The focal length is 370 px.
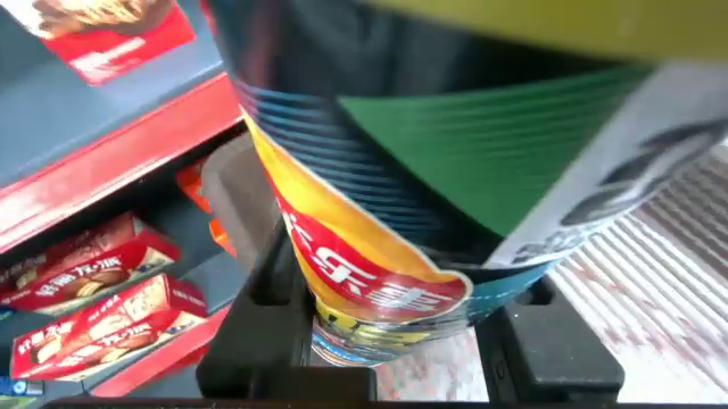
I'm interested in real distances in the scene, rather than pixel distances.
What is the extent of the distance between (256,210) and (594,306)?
12.87 inches

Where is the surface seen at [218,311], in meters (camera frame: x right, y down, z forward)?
(-0.270, 0.203, 0.695)

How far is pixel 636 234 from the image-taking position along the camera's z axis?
34.9 cm

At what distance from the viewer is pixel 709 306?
0.317m

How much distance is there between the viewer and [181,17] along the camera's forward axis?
324 mm

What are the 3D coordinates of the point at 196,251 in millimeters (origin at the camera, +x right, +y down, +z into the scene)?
(-339, 98, 755)

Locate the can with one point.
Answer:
[456, 170]

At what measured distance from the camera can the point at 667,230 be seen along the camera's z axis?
0.335 m

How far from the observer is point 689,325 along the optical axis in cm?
31.4

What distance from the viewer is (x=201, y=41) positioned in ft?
1.114

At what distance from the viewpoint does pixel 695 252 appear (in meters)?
0.317

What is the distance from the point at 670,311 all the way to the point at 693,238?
0.222 feet

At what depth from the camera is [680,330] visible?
314mm

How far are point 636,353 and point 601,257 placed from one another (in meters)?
0.086
